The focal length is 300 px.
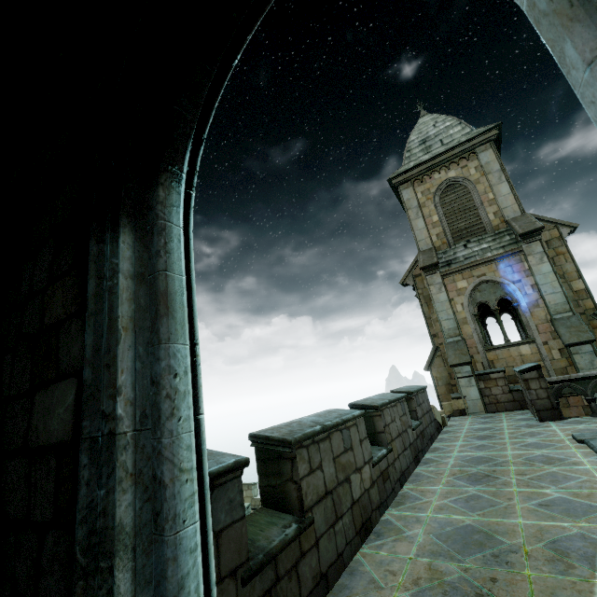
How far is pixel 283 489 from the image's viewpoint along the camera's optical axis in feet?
11.5

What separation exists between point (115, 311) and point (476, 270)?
15846mm

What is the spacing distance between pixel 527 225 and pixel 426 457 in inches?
442

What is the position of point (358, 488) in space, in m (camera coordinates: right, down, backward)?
(0.91, 2.87, -4.51)

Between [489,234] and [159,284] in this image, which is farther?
[489,234]

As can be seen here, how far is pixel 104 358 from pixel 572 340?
15.2 metres

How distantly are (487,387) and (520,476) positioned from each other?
27.0ft

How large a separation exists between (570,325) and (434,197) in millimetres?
8728

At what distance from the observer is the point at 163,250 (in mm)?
1486

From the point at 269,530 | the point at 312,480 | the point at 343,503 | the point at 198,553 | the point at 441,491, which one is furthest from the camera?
the point at 441,491

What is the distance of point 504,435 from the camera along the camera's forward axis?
863cm

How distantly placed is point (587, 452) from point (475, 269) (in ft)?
31.5

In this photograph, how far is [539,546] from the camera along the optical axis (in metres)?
3.44

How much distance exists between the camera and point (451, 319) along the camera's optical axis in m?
14.3

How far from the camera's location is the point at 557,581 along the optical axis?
288cm

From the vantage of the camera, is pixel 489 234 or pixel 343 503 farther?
pixel 489 234

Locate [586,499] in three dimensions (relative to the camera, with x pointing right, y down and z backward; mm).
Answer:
(4135, 2888, -4289)

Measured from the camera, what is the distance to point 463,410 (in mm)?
13062

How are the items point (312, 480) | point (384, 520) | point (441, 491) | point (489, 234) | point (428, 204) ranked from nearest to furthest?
point (312, 480) → point (384, 520) → point (441, 491) → point (489, 234) → point (428, 204)

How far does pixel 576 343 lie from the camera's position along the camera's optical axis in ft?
37.0

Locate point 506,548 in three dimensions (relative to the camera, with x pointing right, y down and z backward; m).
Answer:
(2.45, 2.94, -3.51)

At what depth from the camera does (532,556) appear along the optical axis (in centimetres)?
329

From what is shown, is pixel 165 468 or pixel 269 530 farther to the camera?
pixel 269 530
